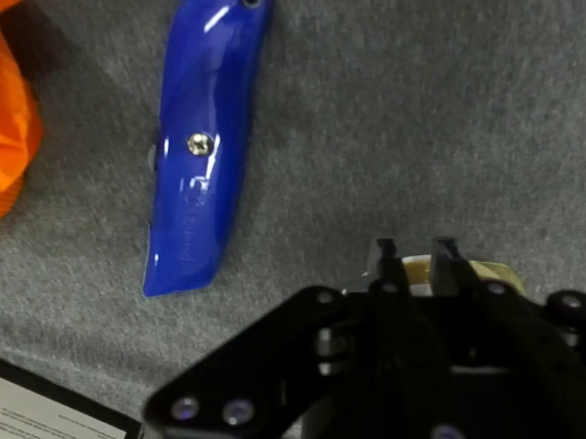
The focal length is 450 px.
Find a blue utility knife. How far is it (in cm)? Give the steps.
Pixel: (215, 38)
Opposite edges: (159, 139), (245, 154)
Size in pixels = √((245 − 159)² + (154 − 139)²) = 87 px
Physical size ≈ 3.1 cm
Distance from the camera = focal length × physical size / size in pixels = 450 × 3.1 / 87 = 16.0 cm
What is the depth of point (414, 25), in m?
0.160
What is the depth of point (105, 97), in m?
0.170
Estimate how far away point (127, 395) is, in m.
0.261
